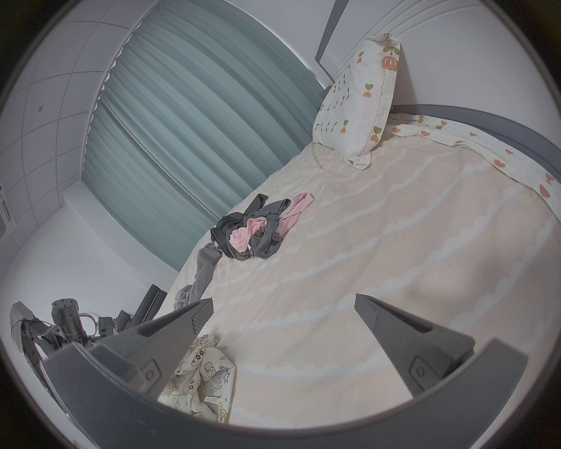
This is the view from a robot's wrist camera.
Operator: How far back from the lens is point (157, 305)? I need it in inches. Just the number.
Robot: 70.8
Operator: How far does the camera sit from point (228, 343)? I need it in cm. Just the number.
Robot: 25.3
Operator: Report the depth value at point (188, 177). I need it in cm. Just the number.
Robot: 142.6
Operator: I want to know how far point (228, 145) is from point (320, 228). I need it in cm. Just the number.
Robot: 132.9
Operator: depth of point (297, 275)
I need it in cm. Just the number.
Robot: 26.7
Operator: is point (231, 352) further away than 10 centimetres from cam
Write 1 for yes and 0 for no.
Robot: 1
